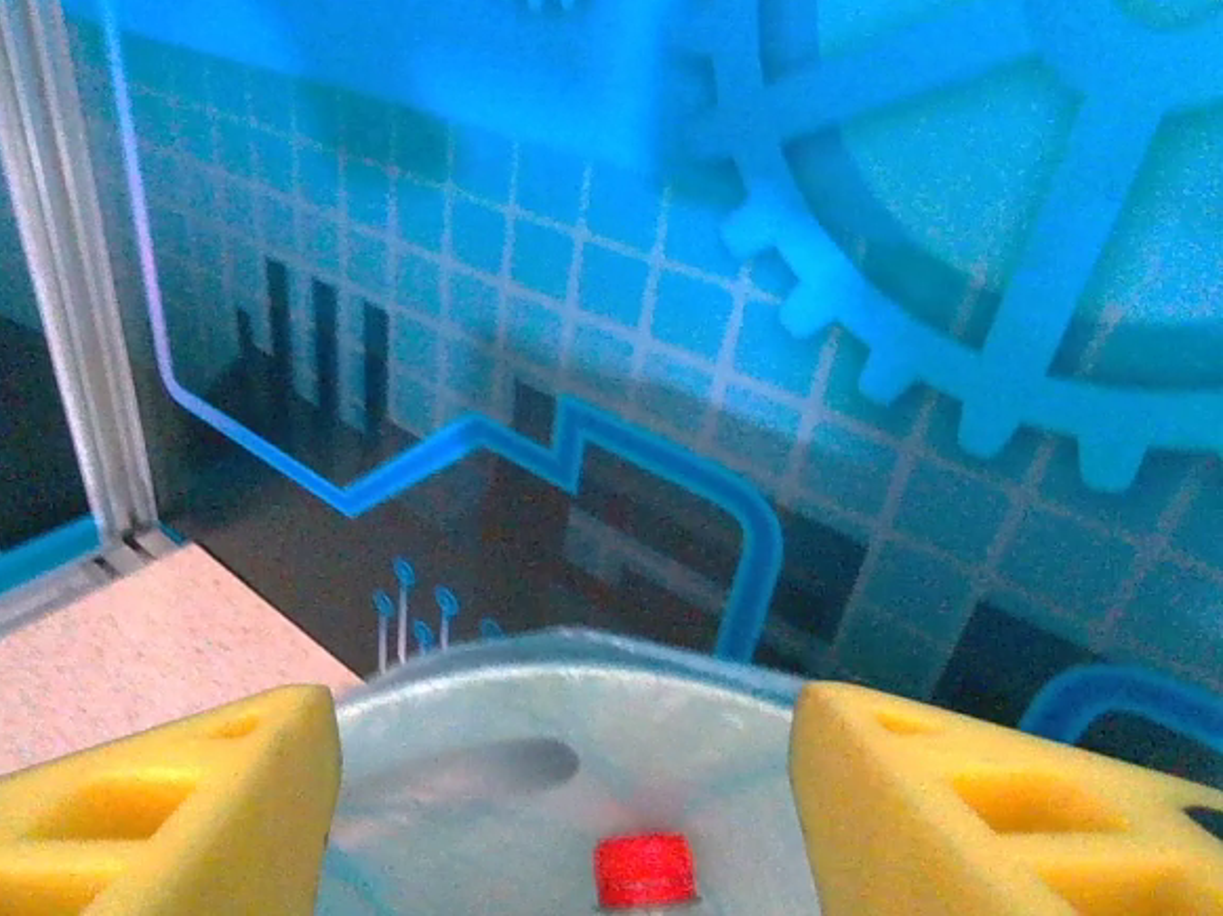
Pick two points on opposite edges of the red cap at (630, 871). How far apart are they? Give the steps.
Real size ≈ 3.0 cm
Opposite edges: (595, 875), (694, 866)
Size in the image = √((694 − 595)² + (875 − 866)²) = 99 px
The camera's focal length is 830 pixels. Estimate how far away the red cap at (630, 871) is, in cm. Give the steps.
Depth = focal length × real size ÷ size in the image = 830 × 3.0 ÷ 99 = 25.2 cm
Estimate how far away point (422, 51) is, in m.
0.36
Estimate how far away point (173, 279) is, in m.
0.57
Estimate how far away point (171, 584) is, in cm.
65.2
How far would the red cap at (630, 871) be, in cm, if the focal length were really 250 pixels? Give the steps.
Depth = focal length × real size ÷ size in the image = 250 × 3.0 ÷ 99 = 7.6 cm
